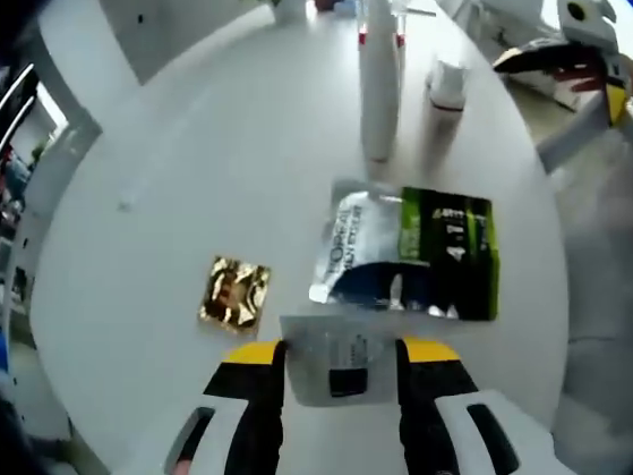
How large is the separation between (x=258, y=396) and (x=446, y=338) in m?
0.15

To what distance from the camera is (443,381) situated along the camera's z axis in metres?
0.06

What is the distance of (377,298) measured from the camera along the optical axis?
0.17 metres

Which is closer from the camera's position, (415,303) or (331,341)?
(331,341)

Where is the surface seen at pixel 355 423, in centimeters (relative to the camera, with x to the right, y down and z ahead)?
(2.6, 13.9, 13.8)

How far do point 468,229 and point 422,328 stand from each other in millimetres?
95

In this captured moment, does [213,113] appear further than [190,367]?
Yes

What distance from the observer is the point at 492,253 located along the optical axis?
169mm

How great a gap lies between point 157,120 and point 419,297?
0.58 meters

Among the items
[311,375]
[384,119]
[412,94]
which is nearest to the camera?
[311,375]

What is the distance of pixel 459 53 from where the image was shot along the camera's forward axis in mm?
341

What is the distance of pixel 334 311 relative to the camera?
176 millimetres

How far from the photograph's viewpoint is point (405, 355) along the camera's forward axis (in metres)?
0.09

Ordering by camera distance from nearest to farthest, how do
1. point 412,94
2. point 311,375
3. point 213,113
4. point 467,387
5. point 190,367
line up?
point 467,387 < point 311,375 < point 190,367 < point 412,94 < point 213,113

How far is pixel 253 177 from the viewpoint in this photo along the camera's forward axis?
25.3 cm

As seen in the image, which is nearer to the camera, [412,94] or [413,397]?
[413,397]

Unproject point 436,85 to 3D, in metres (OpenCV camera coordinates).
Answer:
(0.088, -0.115, 0.137)

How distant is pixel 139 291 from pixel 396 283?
0.27 m

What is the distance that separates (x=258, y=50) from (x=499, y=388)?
75.8cm

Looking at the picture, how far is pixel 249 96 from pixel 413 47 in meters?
0.36

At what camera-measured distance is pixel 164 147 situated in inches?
13.04

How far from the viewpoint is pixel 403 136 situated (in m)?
0.24

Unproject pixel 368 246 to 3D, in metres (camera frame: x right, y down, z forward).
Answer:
(0.042, 0.007, 0.191)
